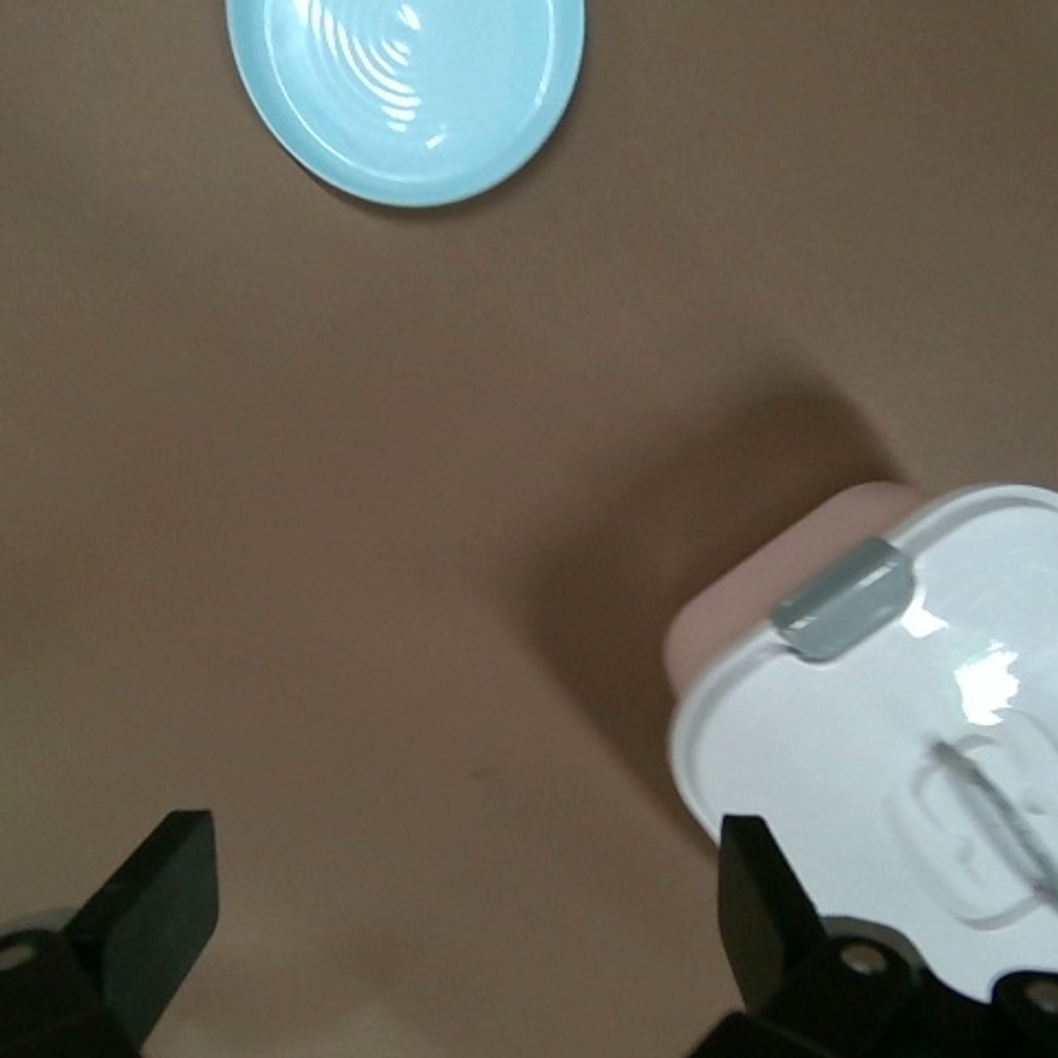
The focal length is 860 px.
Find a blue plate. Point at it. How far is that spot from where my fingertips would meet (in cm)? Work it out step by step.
Where the fingertips would meet: pixel (466, 861), depth ≈ 16.4 cm
Blue plate: pixel (408, 100), depth ≈ 46.6 cm
Ahead = object depth − fingertip depth = 46.6 − 16.4 = 30.2 cm
Right of the fingertips ≈ -5.1 cm
Down from the fingertips ≈ -30.3 cm
Straight-line distance = √(ahead² + right² + down²) = √(30.2² + (-5.1)² + (-30.3)²) = 43.1 cm
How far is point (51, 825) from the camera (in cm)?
57.7
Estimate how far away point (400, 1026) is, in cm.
63.8
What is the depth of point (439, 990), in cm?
63.1
